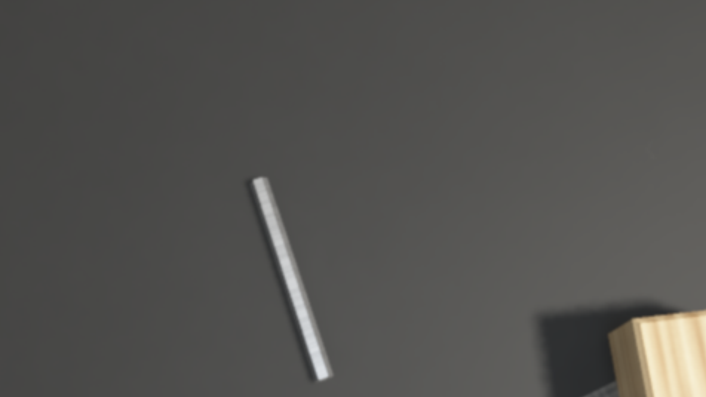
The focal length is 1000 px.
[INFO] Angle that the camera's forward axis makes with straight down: 15 degrees
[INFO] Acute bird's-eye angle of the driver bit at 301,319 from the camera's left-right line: 71 degrees
